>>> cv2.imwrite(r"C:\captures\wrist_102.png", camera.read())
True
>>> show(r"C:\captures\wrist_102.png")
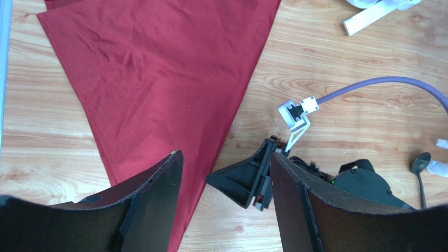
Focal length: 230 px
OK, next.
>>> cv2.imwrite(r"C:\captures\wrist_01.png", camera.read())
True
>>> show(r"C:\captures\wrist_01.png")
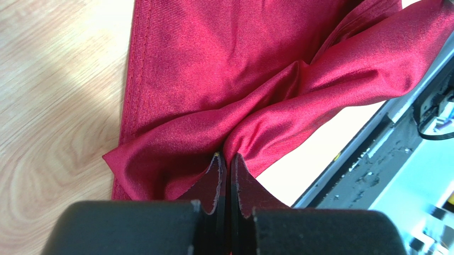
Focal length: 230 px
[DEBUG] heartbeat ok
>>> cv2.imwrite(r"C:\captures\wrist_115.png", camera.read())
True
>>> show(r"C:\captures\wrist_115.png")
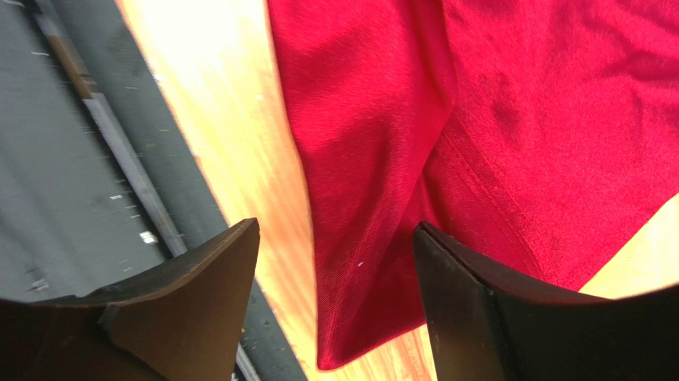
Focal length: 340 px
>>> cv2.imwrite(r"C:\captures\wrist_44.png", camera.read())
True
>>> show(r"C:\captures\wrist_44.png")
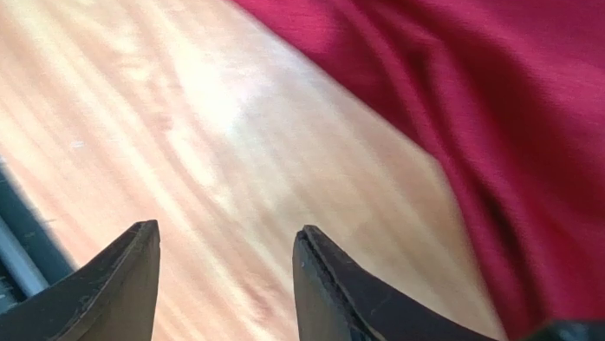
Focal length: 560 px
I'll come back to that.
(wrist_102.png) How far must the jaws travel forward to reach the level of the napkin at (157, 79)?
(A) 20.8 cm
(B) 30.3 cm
A
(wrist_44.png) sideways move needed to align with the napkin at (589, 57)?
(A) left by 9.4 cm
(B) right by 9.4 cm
B
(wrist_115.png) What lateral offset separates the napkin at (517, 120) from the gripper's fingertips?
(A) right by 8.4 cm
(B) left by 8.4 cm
A
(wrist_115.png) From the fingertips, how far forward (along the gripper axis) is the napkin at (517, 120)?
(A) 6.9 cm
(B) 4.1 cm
B
